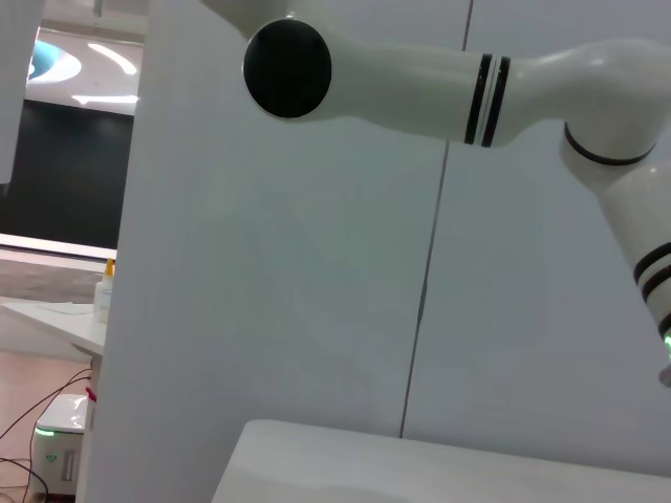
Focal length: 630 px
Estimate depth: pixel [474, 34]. 74.8 cm from the camera.
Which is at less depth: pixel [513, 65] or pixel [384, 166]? Pixel [513, 65], it seems.
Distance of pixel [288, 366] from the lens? That's 75.7 cm.
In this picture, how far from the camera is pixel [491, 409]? 75.9 cm, roughly.
